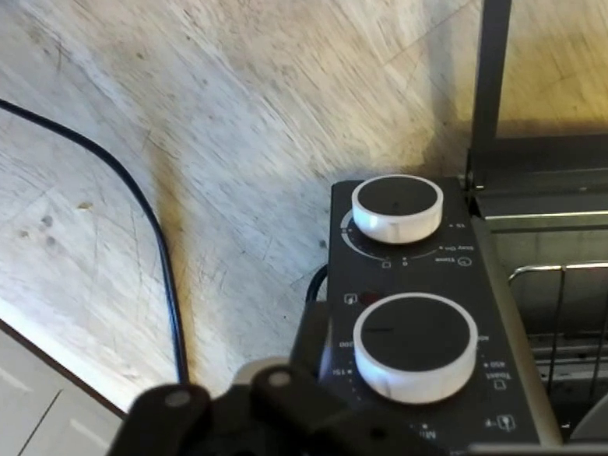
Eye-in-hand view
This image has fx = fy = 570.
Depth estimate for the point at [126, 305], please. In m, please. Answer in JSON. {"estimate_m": 0.377}
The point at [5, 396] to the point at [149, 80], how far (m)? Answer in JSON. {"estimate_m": 1.265}
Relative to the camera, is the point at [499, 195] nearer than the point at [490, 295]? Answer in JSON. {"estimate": false}
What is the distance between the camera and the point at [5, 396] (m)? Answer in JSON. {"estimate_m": 1.347}
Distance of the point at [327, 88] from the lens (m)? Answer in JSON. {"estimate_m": 0.305}
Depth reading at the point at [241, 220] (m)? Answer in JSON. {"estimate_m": 0.344}
